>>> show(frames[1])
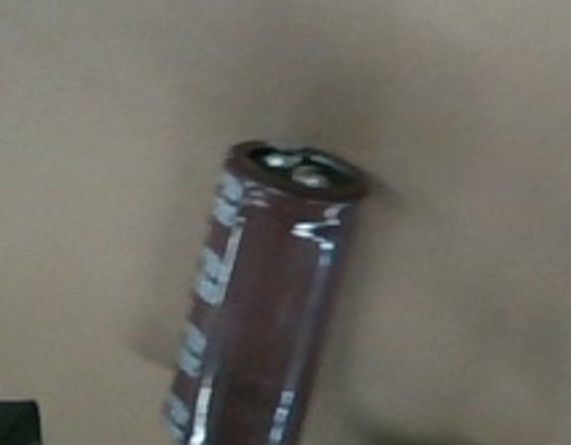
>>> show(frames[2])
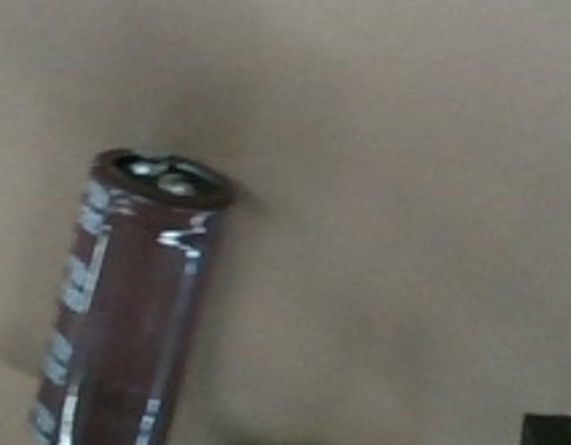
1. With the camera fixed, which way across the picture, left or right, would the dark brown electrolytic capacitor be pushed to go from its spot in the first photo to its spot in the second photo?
Left
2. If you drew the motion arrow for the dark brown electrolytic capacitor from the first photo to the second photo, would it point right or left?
Left
